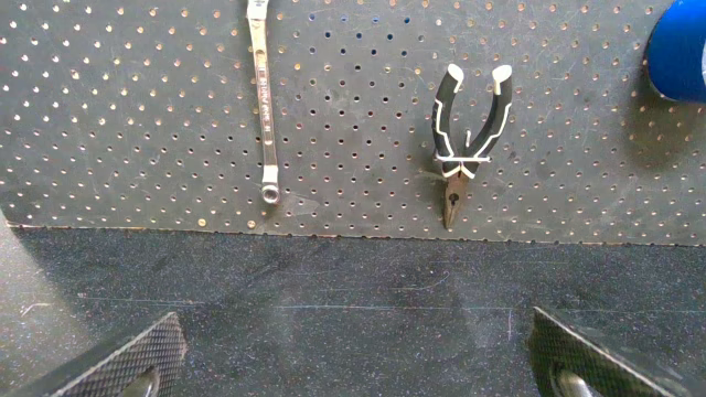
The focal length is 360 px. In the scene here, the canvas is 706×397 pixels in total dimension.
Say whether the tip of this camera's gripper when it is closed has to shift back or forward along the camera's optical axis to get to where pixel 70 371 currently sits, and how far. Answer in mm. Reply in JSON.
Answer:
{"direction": "back", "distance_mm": 29}

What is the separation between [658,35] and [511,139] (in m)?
0.134

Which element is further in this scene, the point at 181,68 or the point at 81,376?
the point at 181,68

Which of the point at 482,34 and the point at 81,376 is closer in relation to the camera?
the point at 81,376

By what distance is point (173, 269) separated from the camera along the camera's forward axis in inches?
12.99

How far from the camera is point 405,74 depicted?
1.011 feet

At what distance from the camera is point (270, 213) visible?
0.370m

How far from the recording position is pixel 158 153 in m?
0.342

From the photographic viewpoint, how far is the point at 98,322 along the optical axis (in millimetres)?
277

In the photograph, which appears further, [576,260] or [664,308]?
[576,260]

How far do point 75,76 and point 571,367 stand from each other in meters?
0.397

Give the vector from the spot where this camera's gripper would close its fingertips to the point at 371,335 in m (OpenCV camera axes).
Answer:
(0.019, 0.068, 0.177)

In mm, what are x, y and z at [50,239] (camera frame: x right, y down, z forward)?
(-302, 41, 362)

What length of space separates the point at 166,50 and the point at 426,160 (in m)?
0.249

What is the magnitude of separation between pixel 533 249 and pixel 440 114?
0.188 metres

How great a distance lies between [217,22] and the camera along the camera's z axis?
29.1 centimetres

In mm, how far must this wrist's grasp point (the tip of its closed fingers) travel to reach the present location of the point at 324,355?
180

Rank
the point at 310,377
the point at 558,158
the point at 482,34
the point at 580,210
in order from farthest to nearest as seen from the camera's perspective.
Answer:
1. the point at 580,210
2. the point at 558,158
3. the point at 482,34
4. the point at 310,377

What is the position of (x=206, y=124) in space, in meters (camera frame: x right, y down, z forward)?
(-0.128, -0.070, 0.329)

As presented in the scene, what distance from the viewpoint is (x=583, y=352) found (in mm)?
71

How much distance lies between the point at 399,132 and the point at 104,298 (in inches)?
11.56

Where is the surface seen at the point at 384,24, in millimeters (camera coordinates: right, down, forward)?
(32, -143, 291)

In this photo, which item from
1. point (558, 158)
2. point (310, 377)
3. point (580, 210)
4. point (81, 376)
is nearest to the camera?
point (81, 376)

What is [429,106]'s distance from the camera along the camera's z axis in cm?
32.0

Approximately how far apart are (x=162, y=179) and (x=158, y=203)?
0.029m

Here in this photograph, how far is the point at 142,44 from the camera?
299 millimetres

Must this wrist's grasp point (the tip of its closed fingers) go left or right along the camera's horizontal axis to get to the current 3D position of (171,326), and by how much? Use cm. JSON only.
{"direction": "left", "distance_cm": 4.7}
